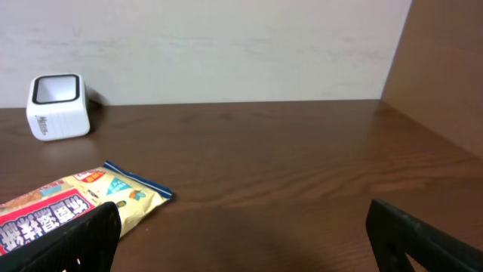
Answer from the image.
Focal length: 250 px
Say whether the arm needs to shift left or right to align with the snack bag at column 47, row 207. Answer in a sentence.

The answer is left.

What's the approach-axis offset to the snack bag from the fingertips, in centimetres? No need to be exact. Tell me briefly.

13 cm along the approach axis.

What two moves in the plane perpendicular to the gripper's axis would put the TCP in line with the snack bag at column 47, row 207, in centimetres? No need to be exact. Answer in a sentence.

Shift 20 cm left and 11 cm down.

